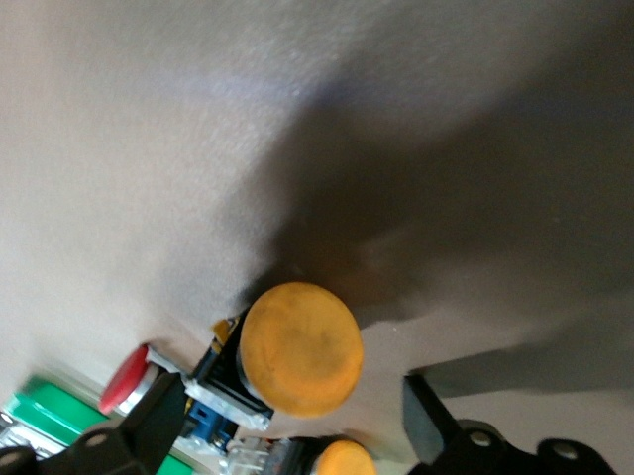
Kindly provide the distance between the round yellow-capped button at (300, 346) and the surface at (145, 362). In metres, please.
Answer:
Looks like 0.143 m.
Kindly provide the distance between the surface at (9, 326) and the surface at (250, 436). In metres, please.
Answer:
Looks like 0.222 m.
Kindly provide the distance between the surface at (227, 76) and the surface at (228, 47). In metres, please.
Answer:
Looks like 0.006 m.
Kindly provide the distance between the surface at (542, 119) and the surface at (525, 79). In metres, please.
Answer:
Looks like 0.008 m.
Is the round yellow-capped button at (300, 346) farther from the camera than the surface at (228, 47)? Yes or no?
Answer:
yes
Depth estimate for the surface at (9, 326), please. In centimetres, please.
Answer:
That's 31.5 cm.
